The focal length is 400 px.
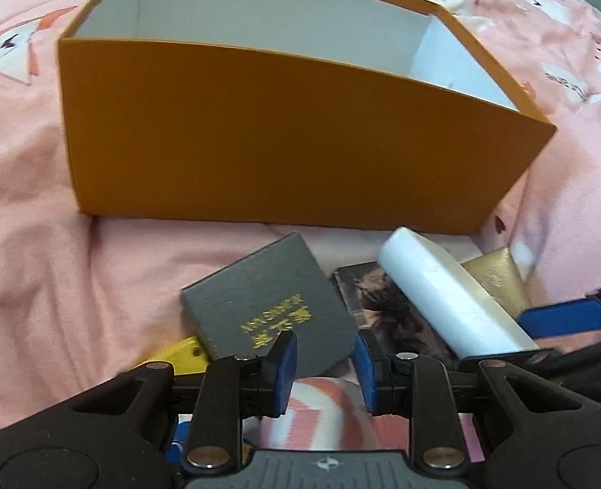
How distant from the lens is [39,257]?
0.183m

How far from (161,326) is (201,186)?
0.082 meters

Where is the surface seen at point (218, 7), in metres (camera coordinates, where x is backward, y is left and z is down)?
(-0.323, 0.080, -0.222)

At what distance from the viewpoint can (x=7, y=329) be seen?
0.149 m

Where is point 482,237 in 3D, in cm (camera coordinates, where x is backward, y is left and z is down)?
(-30.3, -14.8, -0.6)

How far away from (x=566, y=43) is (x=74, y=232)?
36.34 inches

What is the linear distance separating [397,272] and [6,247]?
0.688 ft

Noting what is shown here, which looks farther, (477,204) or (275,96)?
(477,204)

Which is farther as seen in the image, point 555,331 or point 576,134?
point 576,134

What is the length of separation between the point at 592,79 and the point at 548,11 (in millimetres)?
406

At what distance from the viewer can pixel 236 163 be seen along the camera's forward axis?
212 millimetres

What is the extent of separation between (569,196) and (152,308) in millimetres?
302

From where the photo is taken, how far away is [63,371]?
0.573 feet

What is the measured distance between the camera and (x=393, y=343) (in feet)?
0.733

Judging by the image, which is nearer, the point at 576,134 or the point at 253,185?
the point at 253,185

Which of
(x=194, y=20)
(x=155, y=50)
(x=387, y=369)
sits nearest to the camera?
(x=387, y=369)

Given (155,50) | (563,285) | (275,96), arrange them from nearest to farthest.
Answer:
(155,50) < (275,96) < (563,285)

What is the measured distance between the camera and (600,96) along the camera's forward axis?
1.584ft

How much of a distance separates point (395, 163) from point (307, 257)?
0.252ft

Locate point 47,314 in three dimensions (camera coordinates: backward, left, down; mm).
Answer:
(-177, 133, 36)

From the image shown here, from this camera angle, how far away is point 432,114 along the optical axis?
7.96 inches

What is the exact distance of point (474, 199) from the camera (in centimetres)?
26.8

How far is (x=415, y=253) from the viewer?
0.204 meters
